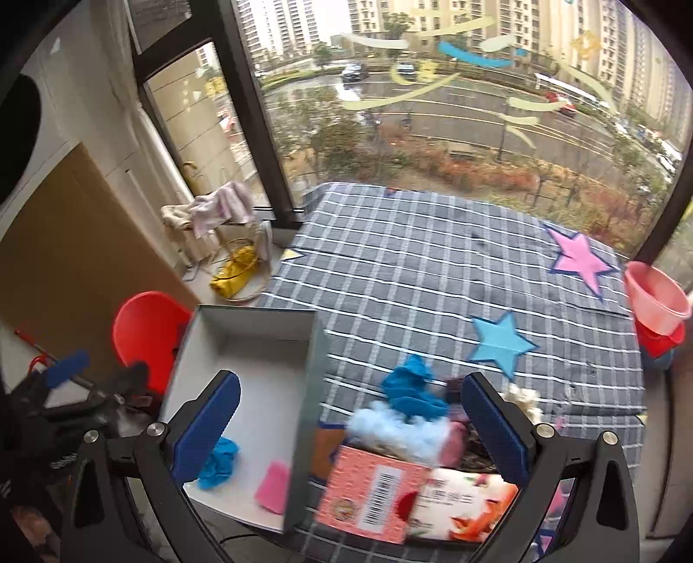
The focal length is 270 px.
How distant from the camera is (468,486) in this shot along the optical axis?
0.23m

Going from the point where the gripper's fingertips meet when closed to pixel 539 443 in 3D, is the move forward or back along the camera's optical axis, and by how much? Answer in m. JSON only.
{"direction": "back", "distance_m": 0.072}

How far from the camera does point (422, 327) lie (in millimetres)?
421

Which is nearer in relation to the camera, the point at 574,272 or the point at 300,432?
the point at 300,432

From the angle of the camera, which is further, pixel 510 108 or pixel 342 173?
pixel 342 173

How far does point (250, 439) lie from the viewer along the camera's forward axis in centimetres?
34.2

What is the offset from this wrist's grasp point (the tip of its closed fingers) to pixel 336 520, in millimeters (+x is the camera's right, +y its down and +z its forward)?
(-12, 151, 35)

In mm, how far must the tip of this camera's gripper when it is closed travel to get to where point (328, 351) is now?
288

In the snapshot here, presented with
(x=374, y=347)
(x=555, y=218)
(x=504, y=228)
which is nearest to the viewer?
(x=374, y=347)

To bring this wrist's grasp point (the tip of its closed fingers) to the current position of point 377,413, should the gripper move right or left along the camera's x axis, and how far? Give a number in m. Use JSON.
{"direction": "right", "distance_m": 0.036}

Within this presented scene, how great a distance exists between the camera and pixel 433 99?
2.036 ft

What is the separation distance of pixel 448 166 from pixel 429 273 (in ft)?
1.81

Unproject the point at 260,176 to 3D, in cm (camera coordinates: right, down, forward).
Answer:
(-37.7, -50.9, 101.2)

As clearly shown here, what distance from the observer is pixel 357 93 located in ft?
2.22

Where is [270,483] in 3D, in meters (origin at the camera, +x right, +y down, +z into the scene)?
(-0.109, 0.258, 0.291)

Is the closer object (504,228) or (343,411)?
(343,411)

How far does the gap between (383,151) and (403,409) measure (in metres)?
0.84

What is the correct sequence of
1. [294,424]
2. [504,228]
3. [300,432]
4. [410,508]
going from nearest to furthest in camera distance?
[410,508], [300,432], [294,424], [504,228]

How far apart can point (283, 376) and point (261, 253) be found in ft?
2.88

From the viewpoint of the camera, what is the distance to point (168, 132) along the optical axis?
2.866 feet

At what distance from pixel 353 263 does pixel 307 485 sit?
390 mm

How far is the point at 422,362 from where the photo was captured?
1.211ft

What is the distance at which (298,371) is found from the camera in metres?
0.40

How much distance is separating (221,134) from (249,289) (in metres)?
0.82

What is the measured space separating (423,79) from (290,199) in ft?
2.61

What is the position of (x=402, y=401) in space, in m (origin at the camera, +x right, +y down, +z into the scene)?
(0.067, 0.133, 0.316)

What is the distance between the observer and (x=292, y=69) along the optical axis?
2.110 ft
